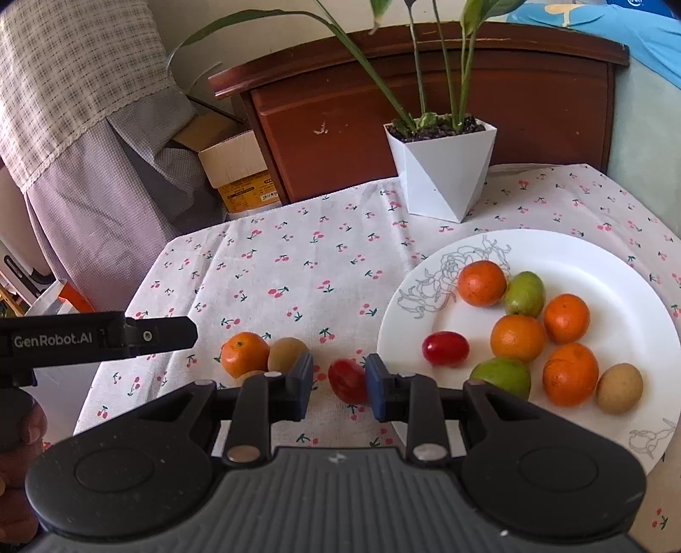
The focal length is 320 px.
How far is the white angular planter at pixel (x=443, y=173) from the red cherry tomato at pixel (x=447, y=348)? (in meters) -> I get 0.152 m.
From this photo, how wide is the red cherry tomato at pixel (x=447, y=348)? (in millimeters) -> 18 mm
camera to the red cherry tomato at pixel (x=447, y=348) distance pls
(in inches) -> It's about 6.3 in away.
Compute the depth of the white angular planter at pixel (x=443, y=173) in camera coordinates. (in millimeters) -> 239 mm or so.
